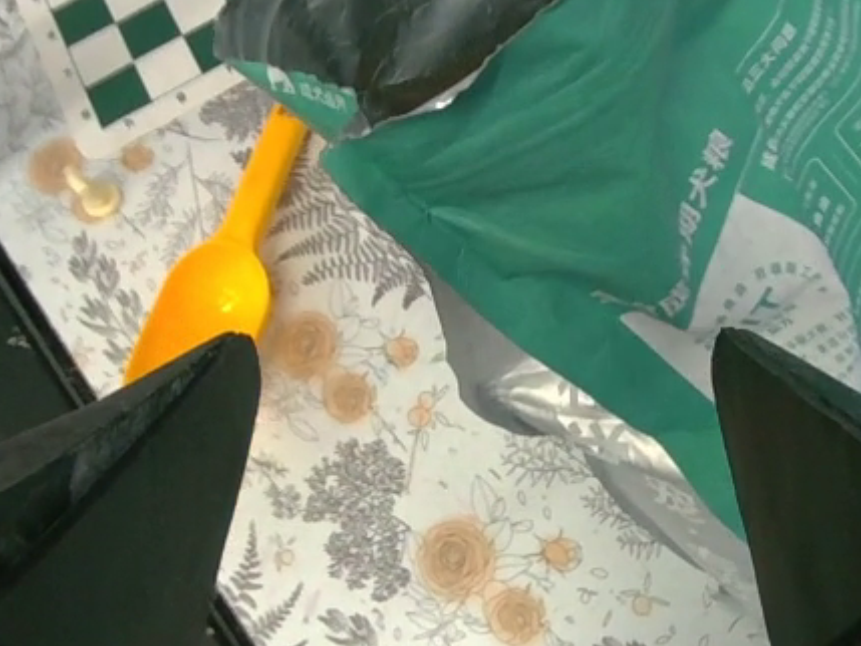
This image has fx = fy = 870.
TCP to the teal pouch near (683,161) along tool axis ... 5.5 centimetres
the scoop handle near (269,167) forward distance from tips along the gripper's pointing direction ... 28.2 centimetres
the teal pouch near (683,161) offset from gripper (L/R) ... 4.4 centimetres to the right
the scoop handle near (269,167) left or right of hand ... Left
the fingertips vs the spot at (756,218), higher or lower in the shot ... Lower
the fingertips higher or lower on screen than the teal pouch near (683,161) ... Lower
